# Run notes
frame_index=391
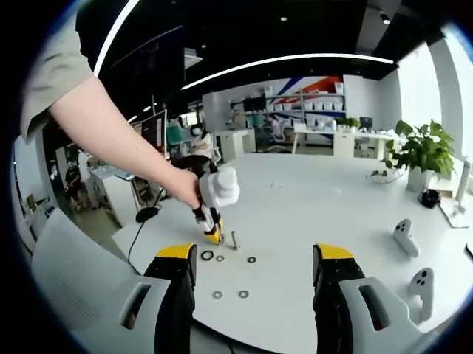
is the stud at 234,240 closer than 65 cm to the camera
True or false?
True
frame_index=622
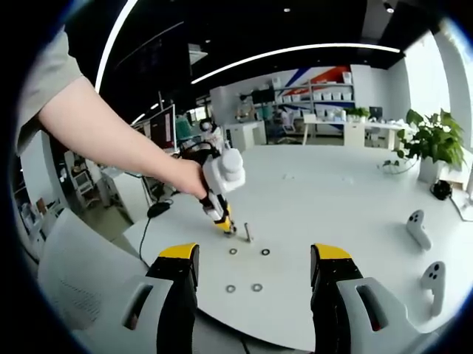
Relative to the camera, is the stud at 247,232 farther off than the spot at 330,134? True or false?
False
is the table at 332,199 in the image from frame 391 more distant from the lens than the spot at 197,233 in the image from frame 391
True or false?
True
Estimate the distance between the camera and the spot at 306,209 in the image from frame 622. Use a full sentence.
The spot at 306,209 in the image from frame 622 sits about 44.8 cm away.
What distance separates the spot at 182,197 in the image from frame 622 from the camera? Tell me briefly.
Looks like 65.7 cm.
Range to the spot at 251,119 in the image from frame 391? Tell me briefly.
Roughly 433.2 cm.
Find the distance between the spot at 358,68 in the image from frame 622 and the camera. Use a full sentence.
The spot at 358,68 in the image from frame 622 sits about 323.5 cm away.
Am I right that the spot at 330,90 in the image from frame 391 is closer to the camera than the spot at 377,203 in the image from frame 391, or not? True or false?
False
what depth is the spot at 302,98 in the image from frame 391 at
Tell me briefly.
Roughly 470.0 cm.
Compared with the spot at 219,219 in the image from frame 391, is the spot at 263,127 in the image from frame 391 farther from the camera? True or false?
True
